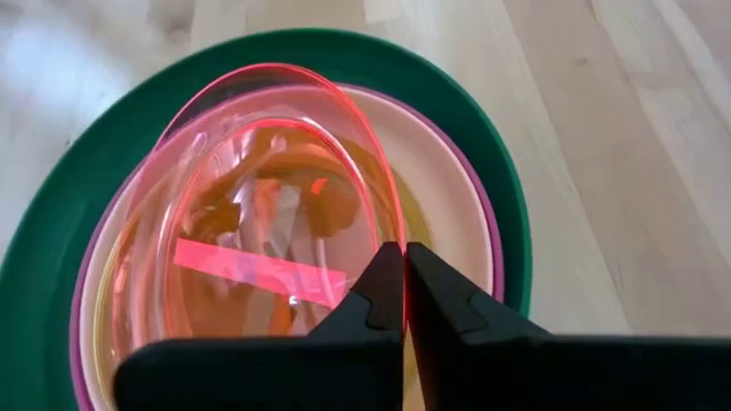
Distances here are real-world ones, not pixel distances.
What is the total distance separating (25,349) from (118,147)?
0.335 ft

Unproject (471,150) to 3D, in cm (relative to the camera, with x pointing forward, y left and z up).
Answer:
(15.9, -4.5, 2.4)

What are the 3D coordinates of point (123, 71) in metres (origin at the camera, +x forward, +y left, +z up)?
(0.290, 0.189, 0.106)

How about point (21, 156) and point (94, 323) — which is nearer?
point (94, 323)

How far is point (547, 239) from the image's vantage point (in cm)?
17.9

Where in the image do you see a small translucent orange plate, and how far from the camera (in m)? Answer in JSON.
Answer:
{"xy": [109, 322], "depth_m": 0.161}

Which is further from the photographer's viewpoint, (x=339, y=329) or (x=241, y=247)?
(x=241, y=247)

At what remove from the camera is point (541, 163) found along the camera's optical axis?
195 mm

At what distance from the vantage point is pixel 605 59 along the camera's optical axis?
213mm

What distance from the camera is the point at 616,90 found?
0.671 feet

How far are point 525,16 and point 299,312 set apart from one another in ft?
0.741

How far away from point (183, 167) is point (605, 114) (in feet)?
0.727

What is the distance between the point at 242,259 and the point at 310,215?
3.7 centimetres

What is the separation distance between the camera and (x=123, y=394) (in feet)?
0.119

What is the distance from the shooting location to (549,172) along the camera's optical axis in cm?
19.3

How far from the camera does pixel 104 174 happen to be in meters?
0.194

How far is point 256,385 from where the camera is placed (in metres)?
0.036

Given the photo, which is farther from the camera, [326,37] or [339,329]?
[326,37]
